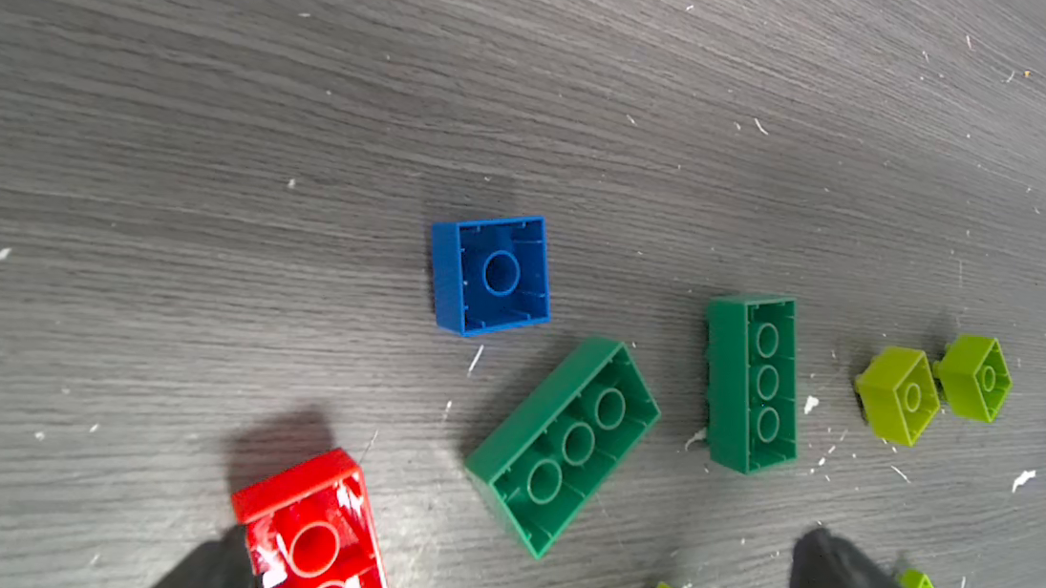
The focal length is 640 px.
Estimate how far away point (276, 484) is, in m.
0.171
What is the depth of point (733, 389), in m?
0.256
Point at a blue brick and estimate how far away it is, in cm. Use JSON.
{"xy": [484, 255], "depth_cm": 19.4}
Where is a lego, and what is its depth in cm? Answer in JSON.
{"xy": [561, 442], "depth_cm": 20.7}
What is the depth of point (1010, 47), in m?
0.420
